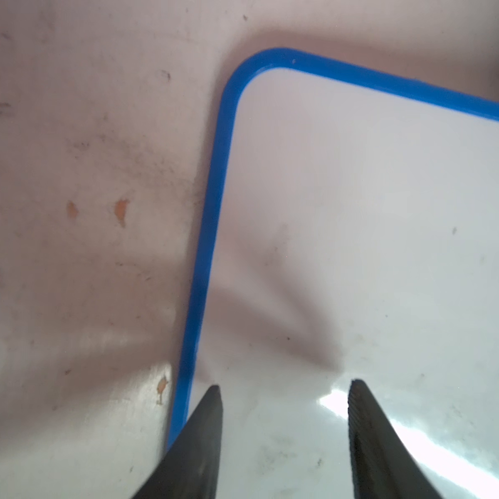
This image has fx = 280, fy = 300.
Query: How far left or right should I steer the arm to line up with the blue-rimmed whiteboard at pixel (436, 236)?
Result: 6 centimeters to the right.
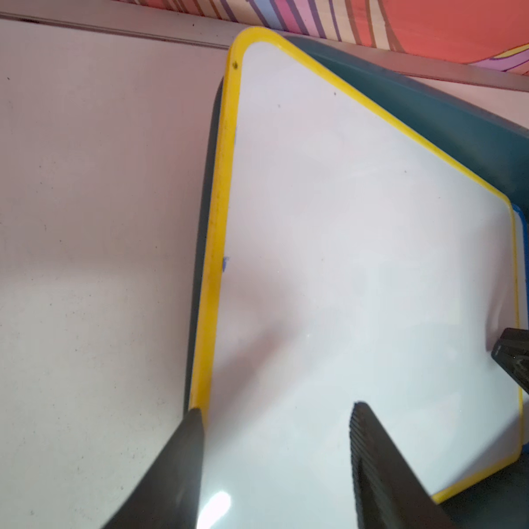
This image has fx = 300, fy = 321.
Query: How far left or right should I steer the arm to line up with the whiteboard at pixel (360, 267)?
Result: 5 centimeters to the right.
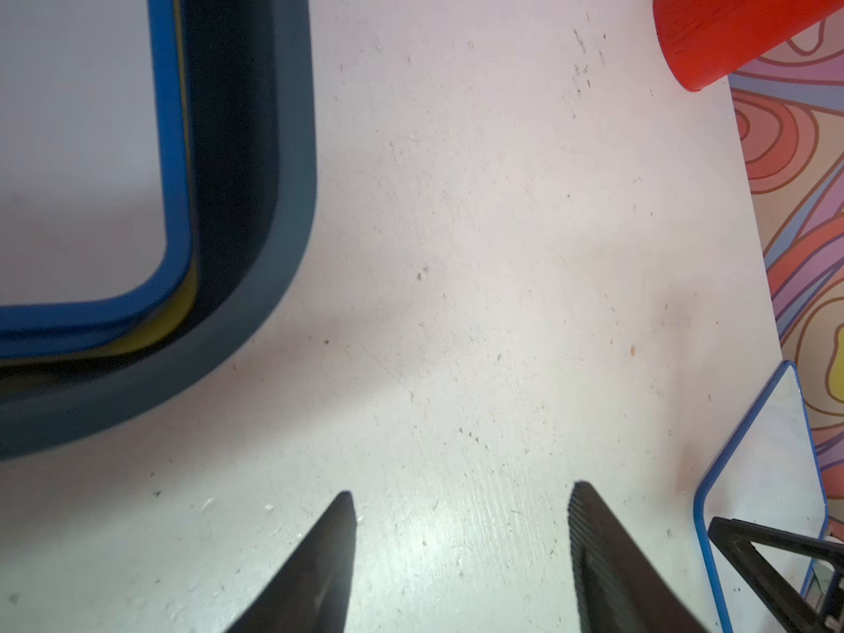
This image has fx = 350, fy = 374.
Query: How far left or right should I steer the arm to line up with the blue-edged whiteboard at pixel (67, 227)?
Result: 9 centimeters to the left.
